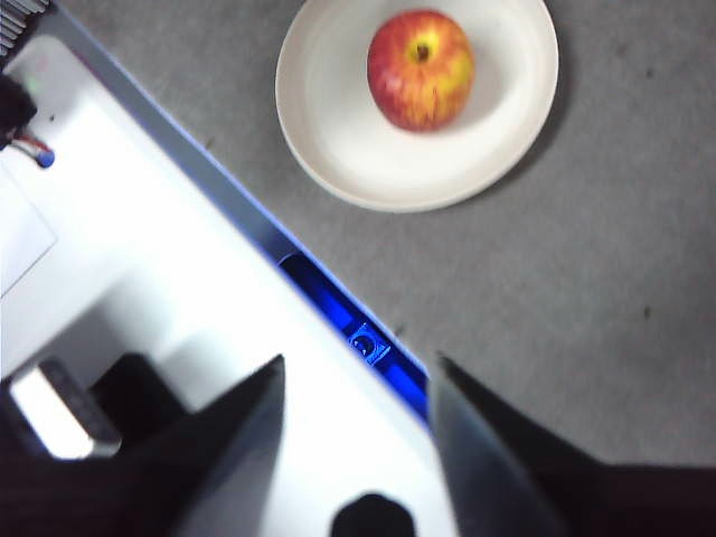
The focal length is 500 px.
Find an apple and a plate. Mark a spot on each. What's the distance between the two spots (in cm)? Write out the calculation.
Apple: pixel (421, 62), depth ≈ 31.3 cm
Plate: pixel (378, 167), depth ≈ 37.0 cm
Difference across the image ≈ 5.9 cm
Depth difference = 37.0 - 31.3 = 5.7 cm
Distance = √(difference across the image² + depth difference²) = √(5.9² + 5.7²) = 8.2 cm
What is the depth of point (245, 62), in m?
0.413
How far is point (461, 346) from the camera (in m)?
0.350
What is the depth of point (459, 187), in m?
0.351
